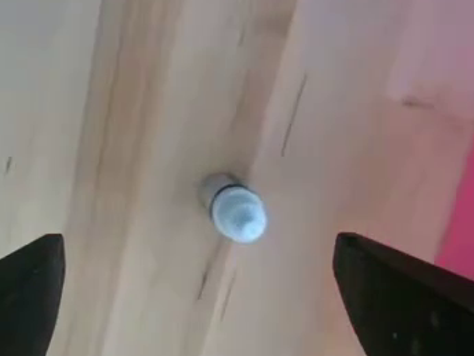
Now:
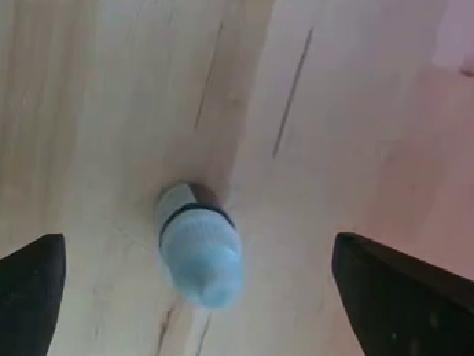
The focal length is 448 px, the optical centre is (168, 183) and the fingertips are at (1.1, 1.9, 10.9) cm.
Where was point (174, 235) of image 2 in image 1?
[222, 201]
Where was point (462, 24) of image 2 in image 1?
[405, 70]
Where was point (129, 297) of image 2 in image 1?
[182, 252]
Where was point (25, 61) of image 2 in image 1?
[120, 93]
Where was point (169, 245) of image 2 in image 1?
[218, 208]
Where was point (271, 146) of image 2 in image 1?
[279, 152]
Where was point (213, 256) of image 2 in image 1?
[248, 211]
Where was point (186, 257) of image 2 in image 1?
[230, 212]
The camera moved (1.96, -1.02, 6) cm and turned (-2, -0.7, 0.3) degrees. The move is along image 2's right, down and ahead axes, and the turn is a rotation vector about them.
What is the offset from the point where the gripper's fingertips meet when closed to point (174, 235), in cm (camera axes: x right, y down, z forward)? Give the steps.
In image 1: (222, 201)
Lens distortion: small
Without the rotation = (222, 201) rotated by (2, 0.7, -0.3) degrees = (228, 185)
Disparity in x = 228 - 174 = 54 px
Pixels from centre = 228 - 168 = 60 px
Depth = (focal length * move right - pixels from centre * move ahead) / disparity = (448 * 1.96 - 60 * 6) / 54 = (878.08 - 360) / 54 = 518.08 / 54 = 9.6 cm
Right of the camera = (x - centre x) * depth / focal length = (174 - 168) * 9.6 / 448 = 0.1 cm
Down from the camera = (y - centre y) * depth / focal length = (235 - 183) * 9.6 / 448 = 1.1 cm
Offset = (right, down, depth) - fingertips = (0.1, 1.1, 9.6) - (1.1, 1.9, 10.9) = (-1.0, -0.8, -1.3) cm
Would closing now pinch that exact spot? maybe
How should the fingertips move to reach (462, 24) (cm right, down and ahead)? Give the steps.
In image 1: (405, 70)
Lens distortion: small
Without the rotation = (405, 70) rotated by (2, 0.7, -0.3) degrees = (414, 51)
Disparity in x = 414 - 462 = -48 px
Pixels from centre = 414 - 168 = 246 px
Depth = (focal length * move right - pixels from centre * move ahead) / disparity = (448 * 1.96 - 246 * 6) / (-48) = (878.08 - 1476) / (-48) = -597.92 / (-48) = 12.5 cm
Right of the camera = (x - centre x) * depth / focal length = (462 - 168) * 12.5 / 448 = 8.2 cm
Down from the camera = (y - centre y) * depth / focal length = (24 - 183) * 12.5 / 448 = -4.4 cm
Offset = (right, down, depth) - fingertips = (8.2, -4.4, 12.5) - (1.1, 1.9, 10.9) = (7.1, -6.3, 1.6) cm
Would closing now pinch that exact spot? no
